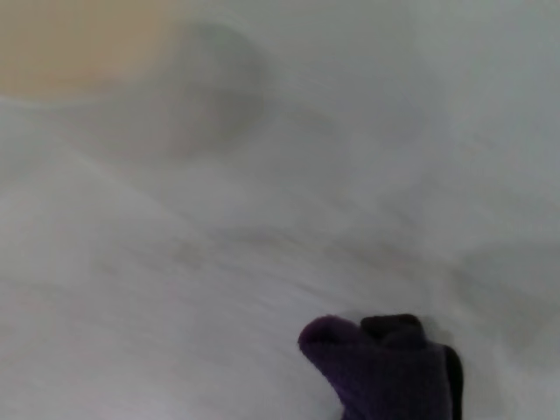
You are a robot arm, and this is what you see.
Query: Please determine how far apart pixel (514, 55) and the tabletop at (262, 288) are. In cm, please. A rough figure will do. Leave out the unit.
Result: 15
Query: Give the depth of pixel (345, 85) relative to the camera. In cm, please. A rough figure will do. Leave out the unit.
Result: 23
Query: How far away from the viewer does pixel (263, 178) sit in cm? A rough figure will do. Leave out the unit.
Result: 23
Query: How far is it from pixel (317, 31) over to pixel (205, 254) in cm? A rough figure will do. Leave out the unit.
Result: 11
